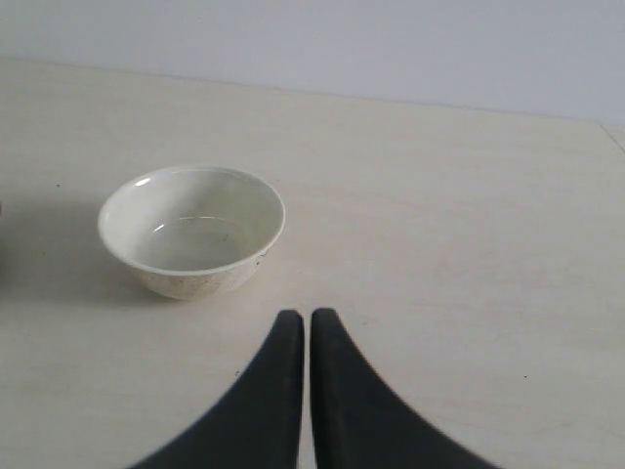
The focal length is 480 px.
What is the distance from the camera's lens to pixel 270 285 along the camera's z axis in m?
0.37

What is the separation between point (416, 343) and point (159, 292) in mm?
180

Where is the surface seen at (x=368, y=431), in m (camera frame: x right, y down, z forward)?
(0.008, 0.030, 0.067)

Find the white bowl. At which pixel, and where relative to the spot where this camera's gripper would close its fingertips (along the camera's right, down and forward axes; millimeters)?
(192, 230), offset (-98, -19, 279)

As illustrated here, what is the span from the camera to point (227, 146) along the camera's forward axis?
1.763 feet

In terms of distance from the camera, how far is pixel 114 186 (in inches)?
17.86

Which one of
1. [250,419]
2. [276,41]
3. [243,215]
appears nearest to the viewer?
[250,419]

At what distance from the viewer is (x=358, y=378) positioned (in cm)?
8.4

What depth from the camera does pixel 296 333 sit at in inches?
4.00

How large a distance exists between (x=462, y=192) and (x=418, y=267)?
139 millimetres

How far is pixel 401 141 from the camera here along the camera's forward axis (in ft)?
1.93

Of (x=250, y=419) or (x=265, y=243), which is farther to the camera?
(x=265, y=243)

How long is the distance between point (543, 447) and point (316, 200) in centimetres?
26.9

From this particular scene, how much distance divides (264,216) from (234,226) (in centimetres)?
3.7

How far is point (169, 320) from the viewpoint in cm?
33.2

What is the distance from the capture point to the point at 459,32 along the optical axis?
0.62 m

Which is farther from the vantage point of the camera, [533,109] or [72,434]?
[533,109]

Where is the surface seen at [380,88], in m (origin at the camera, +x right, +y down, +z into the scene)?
(0.097, -0.177, 0.677)
